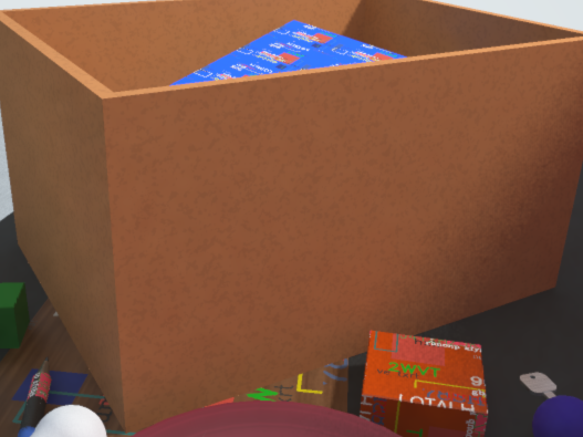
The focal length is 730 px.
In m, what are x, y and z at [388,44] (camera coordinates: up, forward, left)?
(0.183, 0.770, -0.102)

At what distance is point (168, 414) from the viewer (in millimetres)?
475

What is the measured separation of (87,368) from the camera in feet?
1.707

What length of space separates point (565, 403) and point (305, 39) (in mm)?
390

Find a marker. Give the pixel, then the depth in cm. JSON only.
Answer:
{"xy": [34, 404], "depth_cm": 46.4}

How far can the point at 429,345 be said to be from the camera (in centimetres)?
51.5

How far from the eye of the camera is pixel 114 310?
16.85 inches

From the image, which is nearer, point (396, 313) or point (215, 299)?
point (215, 299)

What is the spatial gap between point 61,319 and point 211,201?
21.8cm

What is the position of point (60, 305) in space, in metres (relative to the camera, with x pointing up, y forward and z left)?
(-0.069, 0.568, 0.183)

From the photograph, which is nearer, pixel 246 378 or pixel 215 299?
pixel 215 299

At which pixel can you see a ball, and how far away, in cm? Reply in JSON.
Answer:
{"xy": [566, 429], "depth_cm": 44.1}

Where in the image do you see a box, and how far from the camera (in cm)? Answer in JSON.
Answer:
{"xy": [425, 389], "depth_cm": 47.0}

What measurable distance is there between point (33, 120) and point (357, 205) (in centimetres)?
24.3

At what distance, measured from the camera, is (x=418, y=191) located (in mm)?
520

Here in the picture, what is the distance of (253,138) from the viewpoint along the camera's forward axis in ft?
1.405

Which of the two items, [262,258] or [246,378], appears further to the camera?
[246,378]

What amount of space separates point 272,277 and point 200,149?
109 millimetres

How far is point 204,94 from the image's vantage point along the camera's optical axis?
400 millimetres

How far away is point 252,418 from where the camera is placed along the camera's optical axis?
45.3 centimetres
